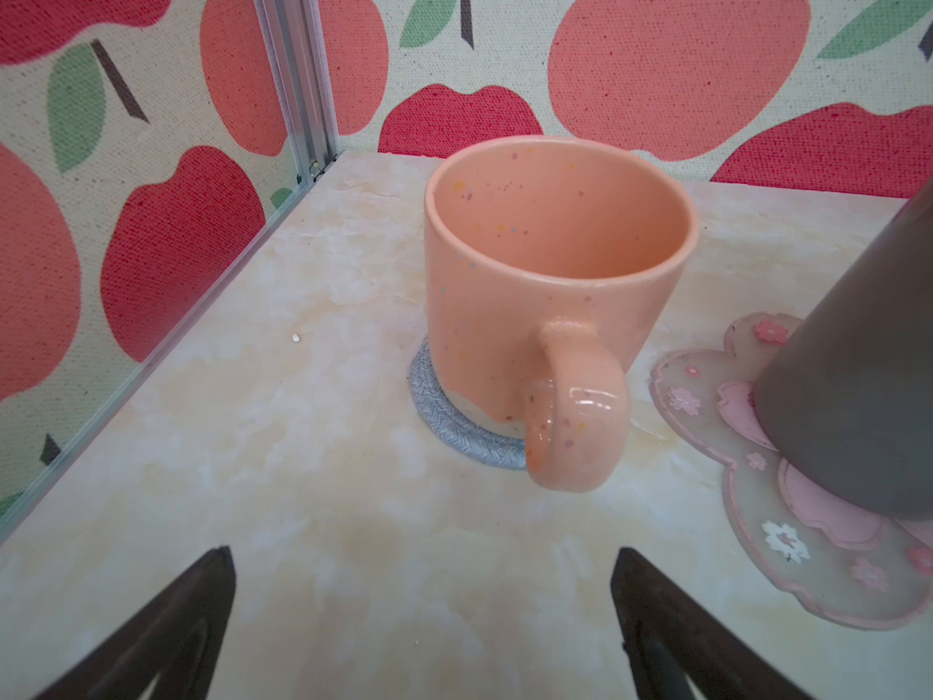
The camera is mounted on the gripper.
**how about the pink flower coaster at column 866, row 572, up or down from the gripper's centerline in the gripper cam?**
Down, in the camera frame.

**Would a move to the left bring the gripper in line with the black mug? True or false?**
False

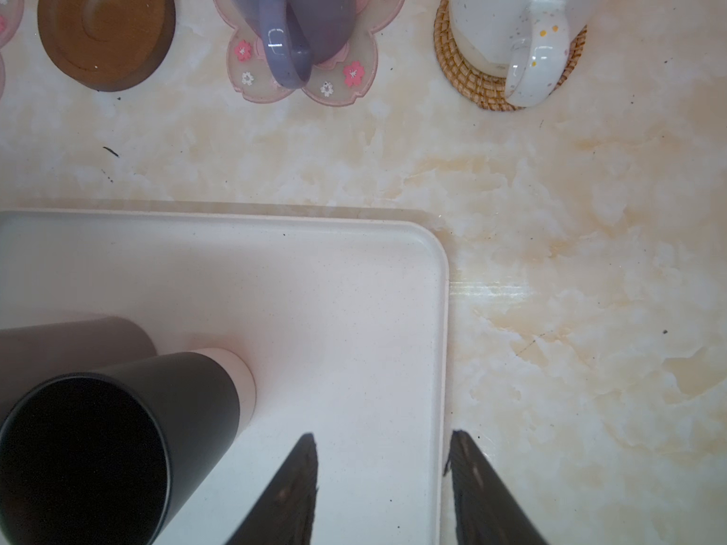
**how about the speckled white mug, up or down from the gripper's centerline in the gripper cam?**
Up, in the camera frame.

**Would a move to the left bring the gripper in line with the rattan coaster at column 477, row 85? True or false?**
False

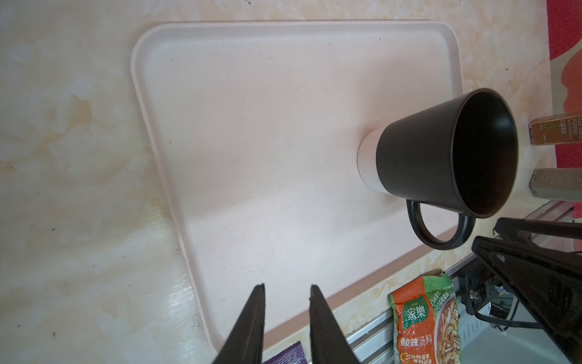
**how about the tray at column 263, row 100, up or down from the gripper's centerline in the gripper cam?**
Up, in the camera frame.

**Would a move to the left bring the gripper in line with the tray? True or false?**
True

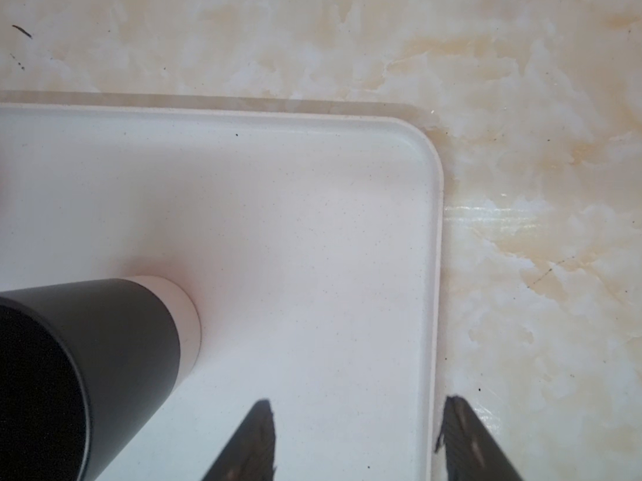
**how about the black cup at column 3, row 438, up or down from the gripper's centerline in the gripper cam?**
Down, in the camera frame.

**Would a move to the left bring the gripper in line with the black cup at column 3, row 438? True or false?**
True

